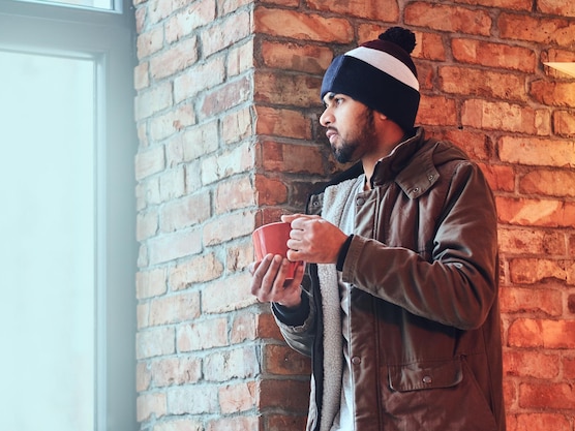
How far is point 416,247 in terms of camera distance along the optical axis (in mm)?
3599

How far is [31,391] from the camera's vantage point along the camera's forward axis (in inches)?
189

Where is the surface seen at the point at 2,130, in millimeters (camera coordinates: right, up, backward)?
(-801, 238, -4943)

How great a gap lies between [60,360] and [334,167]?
3.56 feet

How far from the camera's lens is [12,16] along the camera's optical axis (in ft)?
16.2

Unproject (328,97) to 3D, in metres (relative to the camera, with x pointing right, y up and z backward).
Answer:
(0.09, 0.27, -3.96)

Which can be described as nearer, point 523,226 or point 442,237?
point 442,237

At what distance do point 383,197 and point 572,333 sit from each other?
1.06m

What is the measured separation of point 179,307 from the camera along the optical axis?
15.3 feet

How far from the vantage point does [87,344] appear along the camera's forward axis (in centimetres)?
497

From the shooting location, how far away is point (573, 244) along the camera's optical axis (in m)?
4.62

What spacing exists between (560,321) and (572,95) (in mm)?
643

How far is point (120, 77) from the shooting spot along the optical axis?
5.09 m

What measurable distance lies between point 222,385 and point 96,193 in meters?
0.97

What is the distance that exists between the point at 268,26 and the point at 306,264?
2.03 feet

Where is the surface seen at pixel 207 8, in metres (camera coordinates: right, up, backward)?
(-0.21, 0.54, -4.58)

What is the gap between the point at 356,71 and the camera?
3.87 m

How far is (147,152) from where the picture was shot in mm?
4969

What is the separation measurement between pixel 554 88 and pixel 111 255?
1.32 metres

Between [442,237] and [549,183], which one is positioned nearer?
[442,237]

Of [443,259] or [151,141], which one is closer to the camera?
[443,259]
